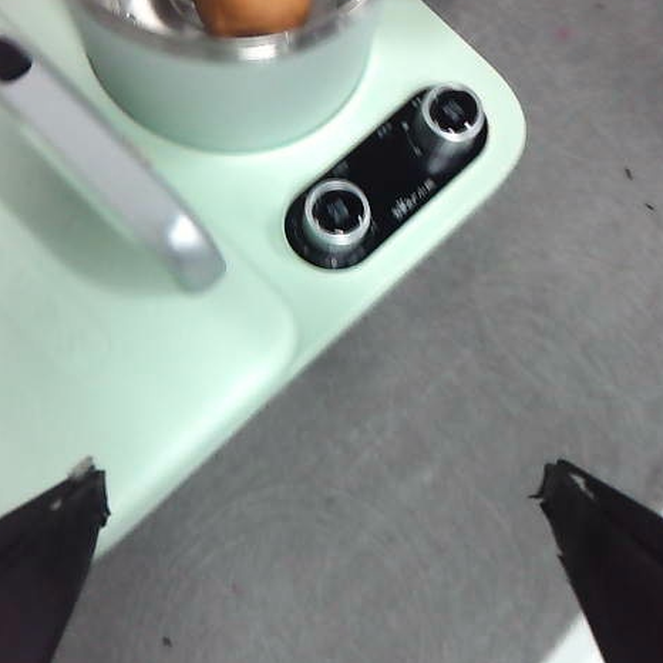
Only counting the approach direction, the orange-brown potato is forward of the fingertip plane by 8.5 inches.
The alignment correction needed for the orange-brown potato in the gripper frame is 1.7 inches to the left and 4.0 inches up.
